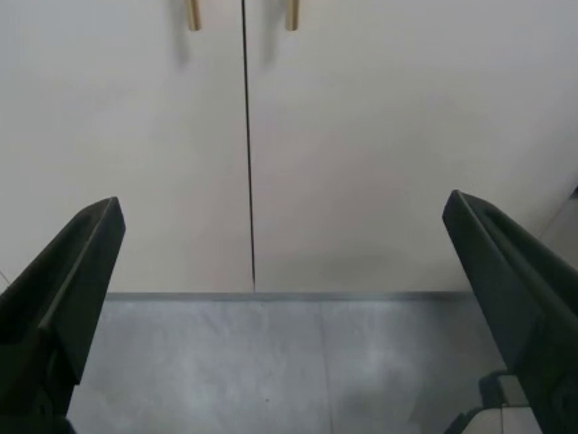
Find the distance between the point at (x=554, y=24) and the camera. Its depth is about 39.7 cm.
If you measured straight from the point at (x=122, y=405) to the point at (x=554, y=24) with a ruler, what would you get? Roughly 75.4 cm.
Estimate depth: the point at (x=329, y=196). I'd estimate 54.7 cm.
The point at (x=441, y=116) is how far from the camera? Maybe 46.5 cm.
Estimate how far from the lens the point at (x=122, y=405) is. 68.4 cm from the camera.
